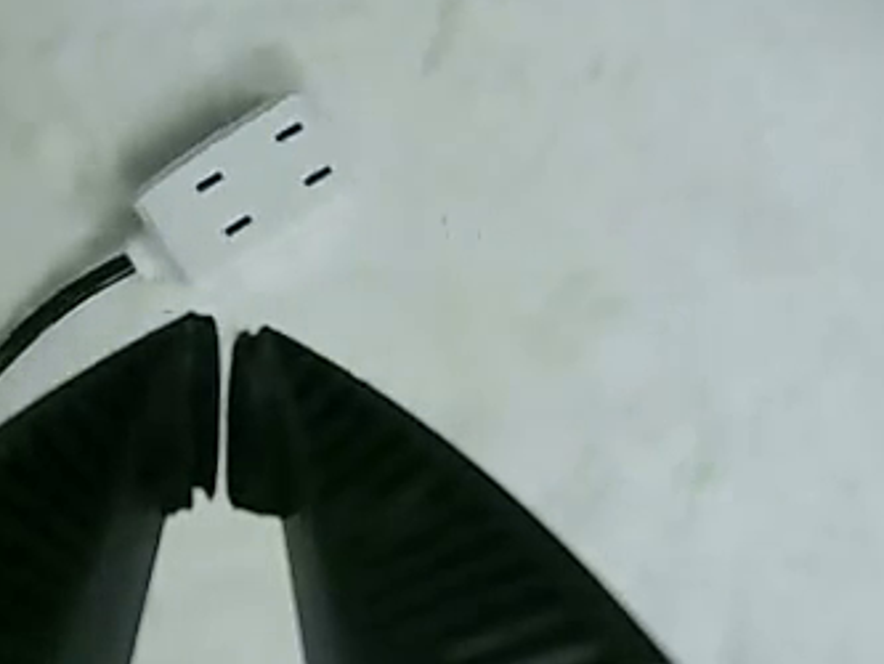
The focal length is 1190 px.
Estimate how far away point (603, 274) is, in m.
0.292
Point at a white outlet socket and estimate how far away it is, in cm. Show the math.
Pixel: (245, 200)
Edges: (156, 245), (321, 128)
Span in pixels = √((321 − 156)² + (245 − 128)²) = 202 px
Physical span ≈ 4.8 cm
Distance from the camera = focal length × physical span ÷ span in pixels = 1190 × 4.8 ÷ 202 = 28.3 cm
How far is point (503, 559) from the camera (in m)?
0.097
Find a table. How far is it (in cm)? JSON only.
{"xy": [691, 102], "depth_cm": 29.3}
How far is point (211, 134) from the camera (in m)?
0.288
